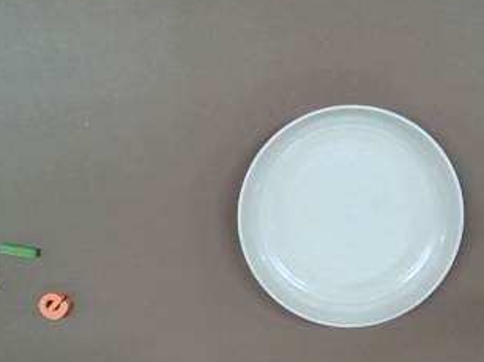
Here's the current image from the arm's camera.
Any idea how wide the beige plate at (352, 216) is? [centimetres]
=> ~19.9 cm
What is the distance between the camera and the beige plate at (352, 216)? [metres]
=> ~0.554 m
